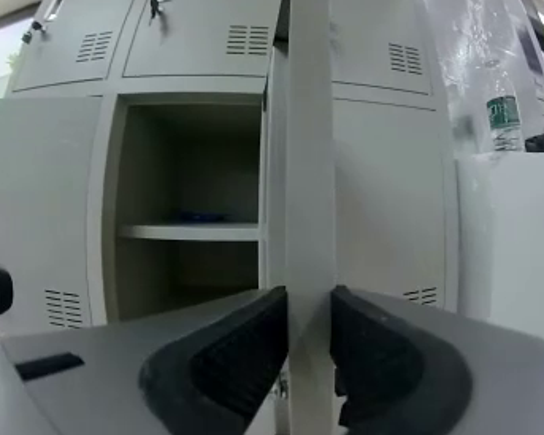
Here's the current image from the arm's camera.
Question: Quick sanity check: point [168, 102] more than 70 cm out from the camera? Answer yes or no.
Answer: No.

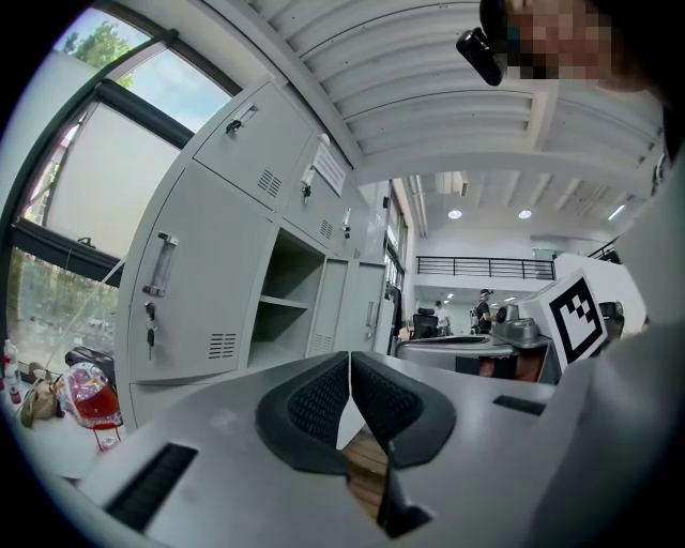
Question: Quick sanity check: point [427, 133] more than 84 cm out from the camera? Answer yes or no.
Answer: Yes.

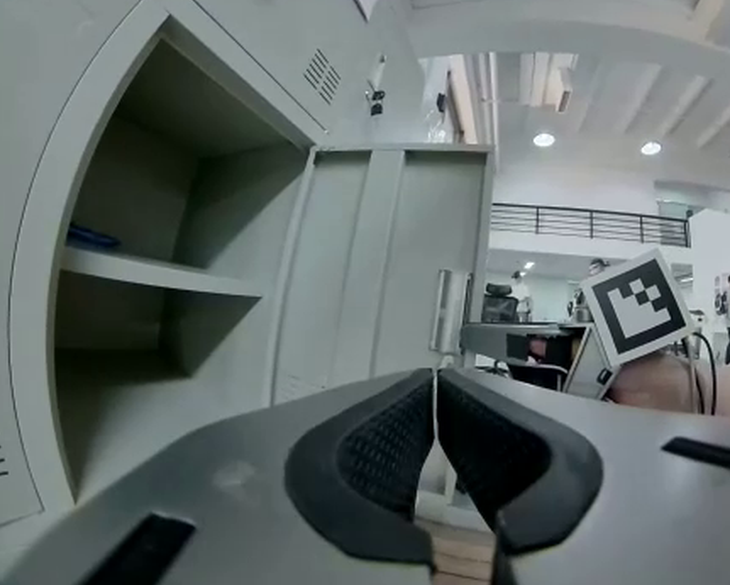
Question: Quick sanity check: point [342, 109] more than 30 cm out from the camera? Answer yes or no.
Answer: Yes.

